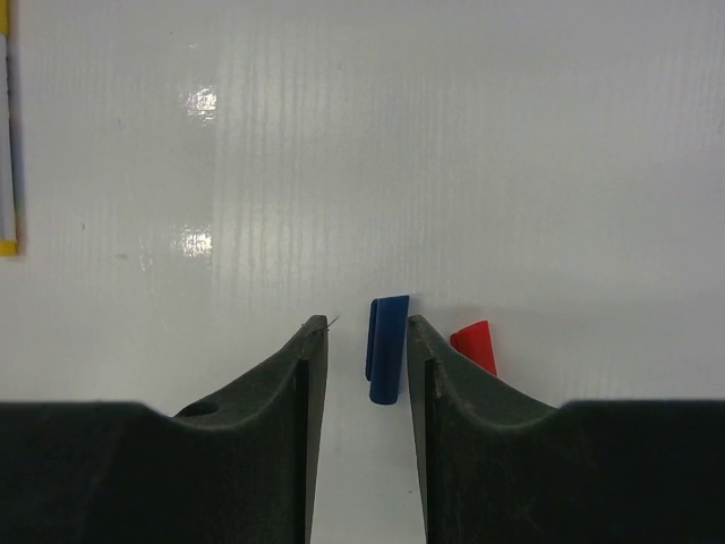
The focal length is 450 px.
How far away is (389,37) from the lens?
0.535 ft

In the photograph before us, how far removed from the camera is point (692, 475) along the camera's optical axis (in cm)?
3.1

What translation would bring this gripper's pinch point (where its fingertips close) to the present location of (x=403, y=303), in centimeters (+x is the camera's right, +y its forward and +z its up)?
(1.3, 1.3, 0.7)

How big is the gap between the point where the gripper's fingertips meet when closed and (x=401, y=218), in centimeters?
4.4

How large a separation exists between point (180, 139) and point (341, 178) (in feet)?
0.238

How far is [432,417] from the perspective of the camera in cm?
8.3

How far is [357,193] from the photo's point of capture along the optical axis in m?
0.170

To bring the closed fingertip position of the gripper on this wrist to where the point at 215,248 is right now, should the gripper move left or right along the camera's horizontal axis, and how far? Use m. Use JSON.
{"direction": "left", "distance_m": 0.063}

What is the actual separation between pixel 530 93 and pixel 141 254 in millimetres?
170

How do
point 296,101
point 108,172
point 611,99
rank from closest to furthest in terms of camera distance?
point 611,99, point 296,101, point 108,172

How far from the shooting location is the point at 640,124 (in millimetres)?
147

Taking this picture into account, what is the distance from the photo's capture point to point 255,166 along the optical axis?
0.585ft

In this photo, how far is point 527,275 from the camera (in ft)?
0.520

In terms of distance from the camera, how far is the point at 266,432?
0.202ft

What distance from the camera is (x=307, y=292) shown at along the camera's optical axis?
0.582 feet

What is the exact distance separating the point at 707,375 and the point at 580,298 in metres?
0.048

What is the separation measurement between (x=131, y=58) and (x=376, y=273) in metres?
0.140

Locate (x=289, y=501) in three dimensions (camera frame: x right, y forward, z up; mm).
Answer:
(-14, 76, -38)

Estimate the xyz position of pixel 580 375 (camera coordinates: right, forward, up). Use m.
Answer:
(0.075, 0.157, -0.035)

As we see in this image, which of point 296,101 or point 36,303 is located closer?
point 296,101

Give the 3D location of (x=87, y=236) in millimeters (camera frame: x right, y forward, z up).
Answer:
(-127, 199, 19)

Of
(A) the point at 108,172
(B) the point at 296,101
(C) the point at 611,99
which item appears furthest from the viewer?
(A) the point at 108,172

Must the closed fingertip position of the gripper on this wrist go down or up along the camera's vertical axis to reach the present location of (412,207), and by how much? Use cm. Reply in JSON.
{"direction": "up", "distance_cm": 4.2}

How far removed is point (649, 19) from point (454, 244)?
9.6cm

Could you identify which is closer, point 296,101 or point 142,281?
point 296,101

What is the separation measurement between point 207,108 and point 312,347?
0.123 m

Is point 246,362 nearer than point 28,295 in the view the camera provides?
Yes
